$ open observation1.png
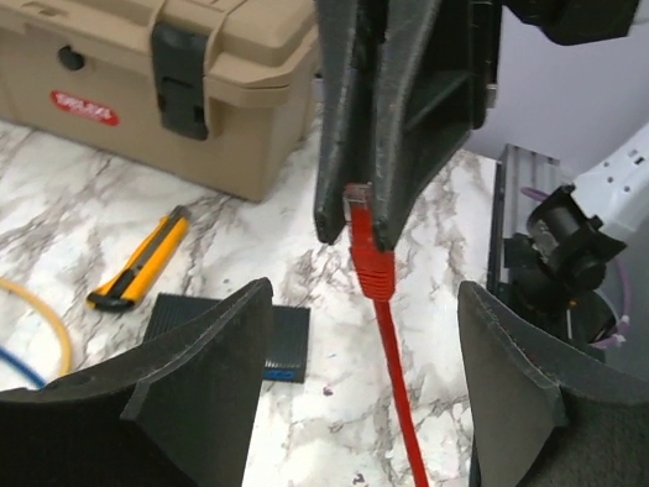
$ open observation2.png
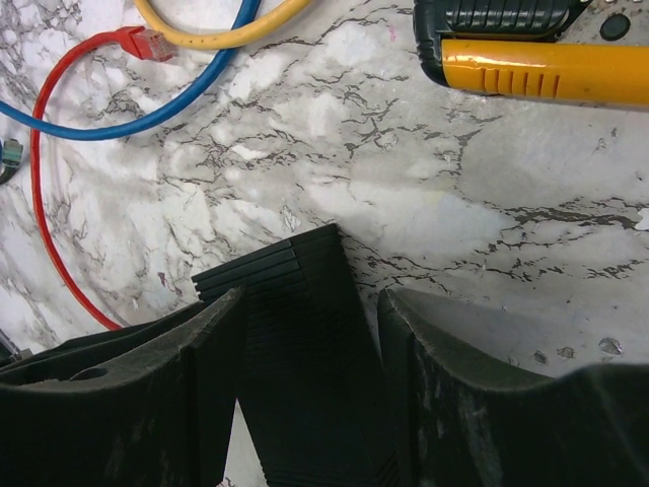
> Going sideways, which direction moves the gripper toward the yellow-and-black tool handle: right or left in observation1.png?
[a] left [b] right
a
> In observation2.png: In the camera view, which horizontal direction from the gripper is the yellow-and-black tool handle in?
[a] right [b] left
a
